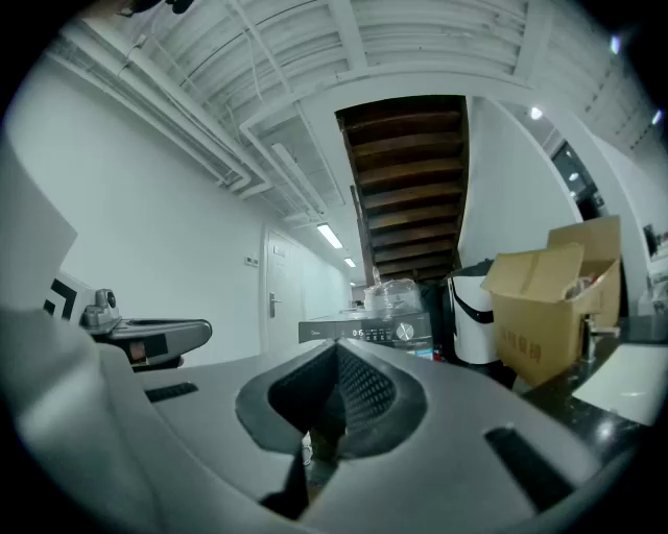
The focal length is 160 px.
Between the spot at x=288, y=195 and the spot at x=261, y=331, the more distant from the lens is the spot at x=288, y=195.
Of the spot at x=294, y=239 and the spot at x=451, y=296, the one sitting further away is the spot at x=294, y=239.
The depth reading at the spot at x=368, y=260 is 2.39 meters.
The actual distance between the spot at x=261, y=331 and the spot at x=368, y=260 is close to 1.78 meters.
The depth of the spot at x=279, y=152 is 1.28 meters.
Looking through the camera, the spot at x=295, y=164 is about 1.44 meters away.
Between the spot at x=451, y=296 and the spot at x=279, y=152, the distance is 2.18 meters.
